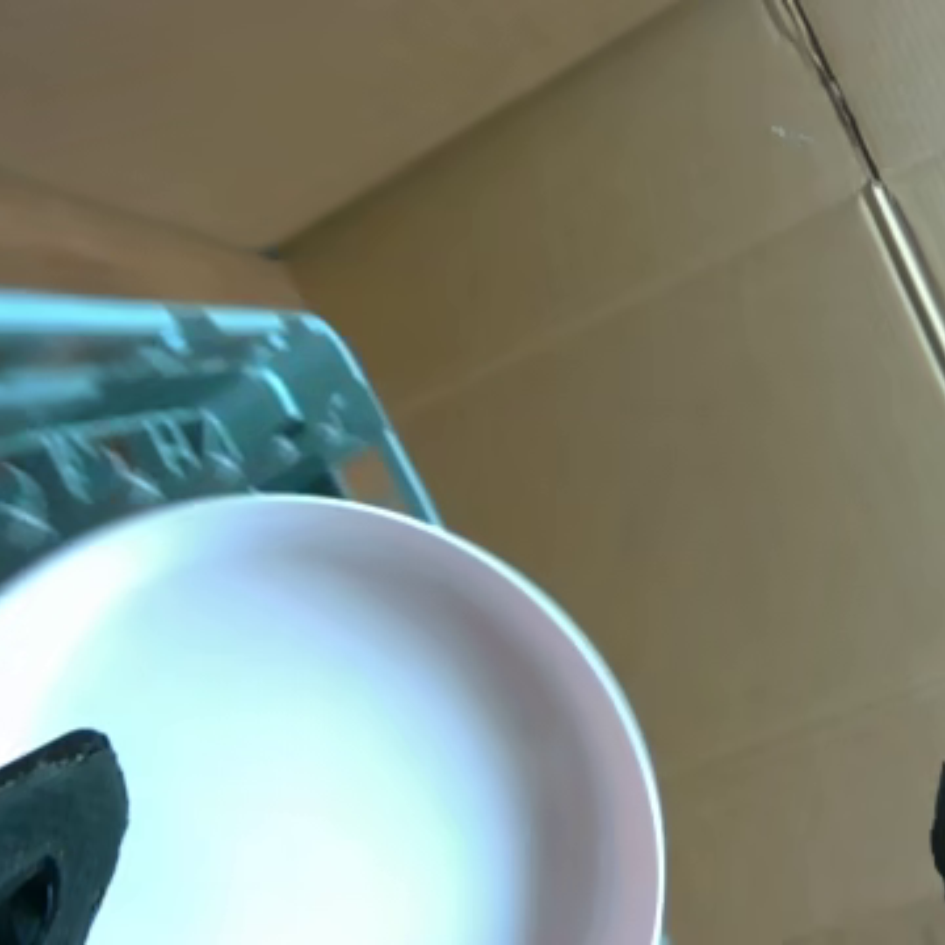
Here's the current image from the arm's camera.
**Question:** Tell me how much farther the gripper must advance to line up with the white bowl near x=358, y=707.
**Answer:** ~143 mm.

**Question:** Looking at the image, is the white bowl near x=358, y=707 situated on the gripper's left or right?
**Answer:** Left.

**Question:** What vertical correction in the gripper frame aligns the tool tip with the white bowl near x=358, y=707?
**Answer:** Down 117 mm.

